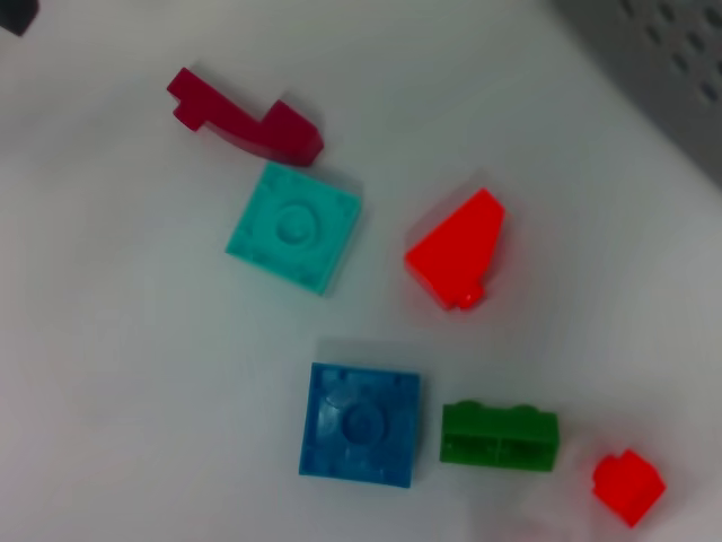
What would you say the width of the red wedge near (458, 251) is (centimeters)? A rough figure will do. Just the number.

2

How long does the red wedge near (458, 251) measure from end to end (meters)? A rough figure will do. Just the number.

0.03

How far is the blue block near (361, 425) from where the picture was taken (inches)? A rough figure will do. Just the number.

8

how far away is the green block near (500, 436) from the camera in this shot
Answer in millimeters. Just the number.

186

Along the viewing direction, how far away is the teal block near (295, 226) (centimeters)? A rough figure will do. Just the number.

21

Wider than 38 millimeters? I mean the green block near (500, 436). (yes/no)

No

